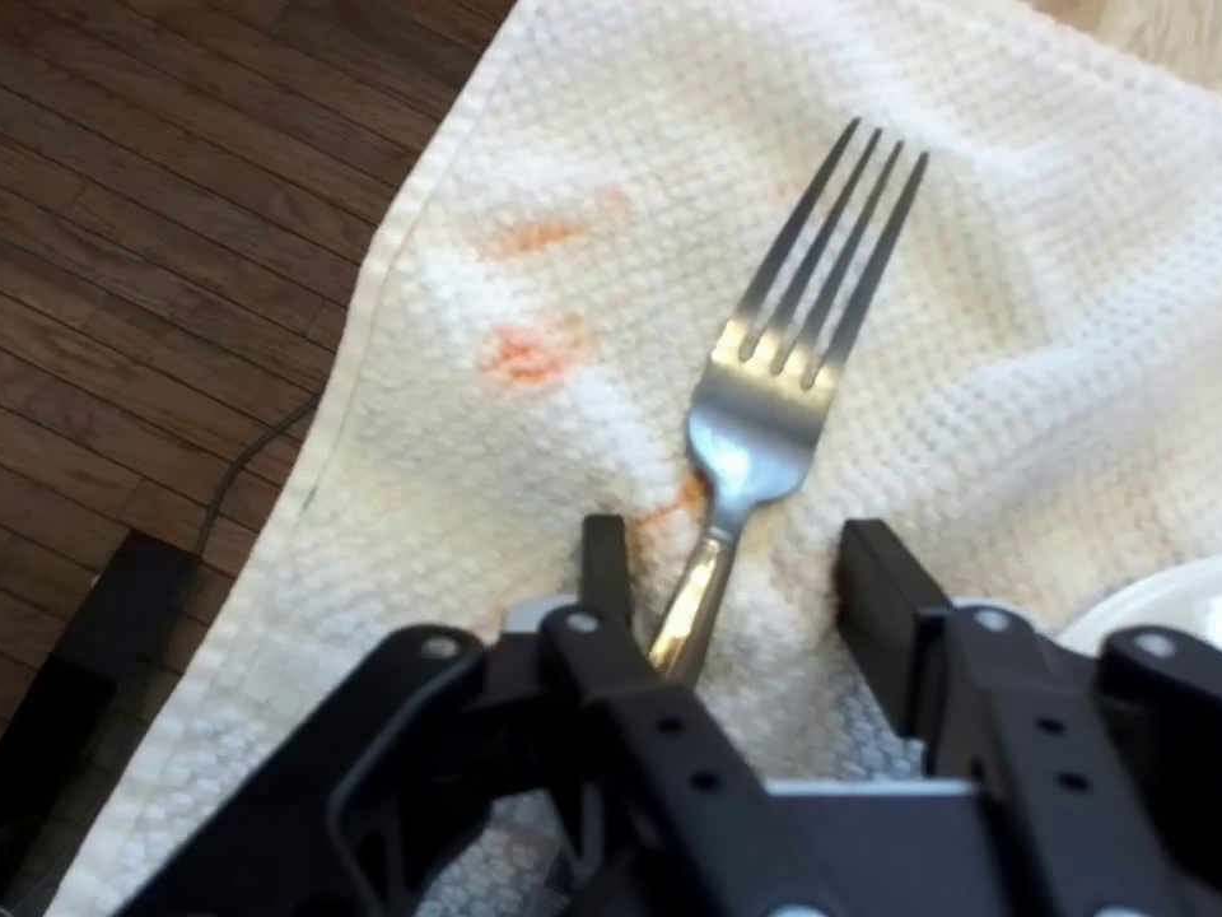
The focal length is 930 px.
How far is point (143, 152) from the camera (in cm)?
117.8
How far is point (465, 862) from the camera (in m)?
0.161
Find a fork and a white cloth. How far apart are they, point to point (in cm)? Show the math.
Fork: pixel (764, 392), depth: about 18.6 cm
White cloth: pixel (1104, 422), depth: about 19.3 cm
Difference across the image: about 7.2 cm
Depth difference = 19.3 - 18.6 = 0.7 cm
Straight-line distance = sqrt(difference across the image^2 + depth difference^2) = sqrt(7.2^2 + 0.7^2) = 7.2 cm
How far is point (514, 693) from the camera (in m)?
0.118
